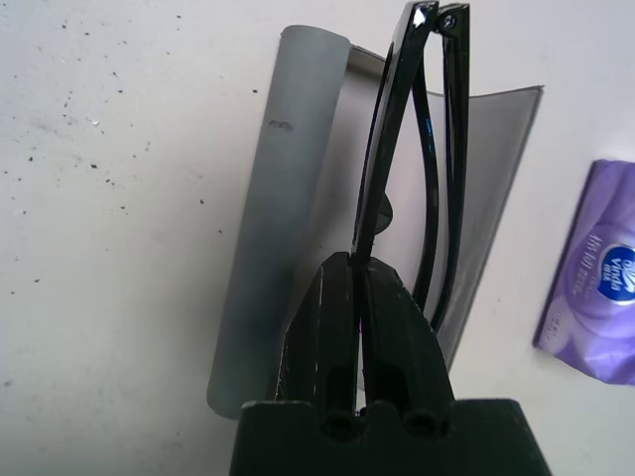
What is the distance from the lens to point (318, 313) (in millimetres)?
94

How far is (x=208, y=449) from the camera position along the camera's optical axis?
0.598 feet

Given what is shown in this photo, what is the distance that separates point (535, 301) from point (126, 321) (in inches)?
8.60

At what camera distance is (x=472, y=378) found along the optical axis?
0.228m

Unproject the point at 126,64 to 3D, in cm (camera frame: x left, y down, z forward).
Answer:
(6.5, -5.9, 13.3)

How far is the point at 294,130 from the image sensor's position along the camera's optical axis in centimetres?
13.2

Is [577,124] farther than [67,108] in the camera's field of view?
Yes

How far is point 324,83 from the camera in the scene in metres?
0.131

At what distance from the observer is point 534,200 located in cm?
20.9

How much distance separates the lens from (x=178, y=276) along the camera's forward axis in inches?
6.19

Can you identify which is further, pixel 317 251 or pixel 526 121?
pixel 317 251

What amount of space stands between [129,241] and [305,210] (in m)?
0.069

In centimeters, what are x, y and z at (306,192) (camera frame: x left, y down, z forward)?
(0.3, -1.5, 13.8)

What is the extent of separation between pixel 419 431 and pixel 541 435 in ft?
0.875

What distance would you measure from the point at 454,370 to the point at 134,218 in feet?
0.611

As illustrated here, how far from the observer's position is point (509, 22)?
17.7 cm

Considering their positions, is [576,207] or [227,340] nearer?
[227,340]
